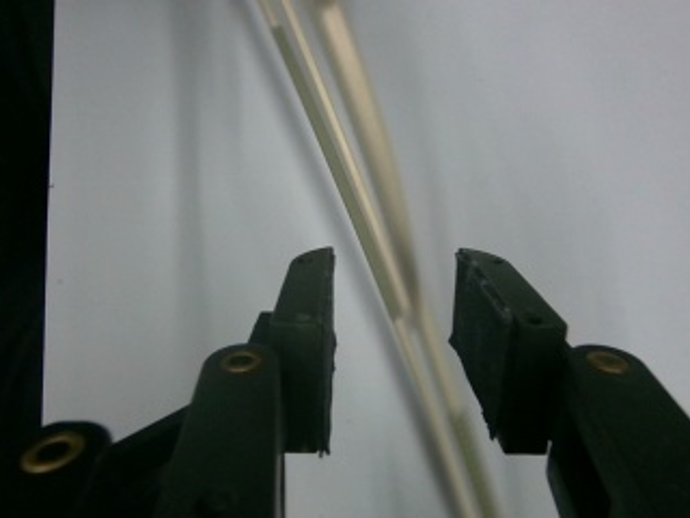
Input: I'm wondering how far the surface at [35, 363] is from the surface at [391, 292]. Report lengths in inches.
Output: Approximately 8.9 inches.
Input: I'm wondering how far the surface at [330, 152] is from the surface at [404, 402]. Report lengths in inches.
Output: Approximately 5.0 inches.
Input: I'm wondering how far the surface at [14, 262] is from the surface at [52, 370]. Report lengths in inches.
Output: Approximately 4.3 inches.
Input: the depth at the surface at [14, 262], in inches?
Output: About 11.2 inches.
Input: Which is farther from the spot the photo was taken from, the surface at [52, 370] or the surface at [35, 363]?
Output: The surface at [35, 363].
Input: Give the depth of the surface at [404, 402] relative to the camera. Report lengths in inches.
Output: Roughly 8.4 inches from the viewpoint.
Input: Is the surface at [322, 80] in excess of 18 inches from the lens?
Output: No
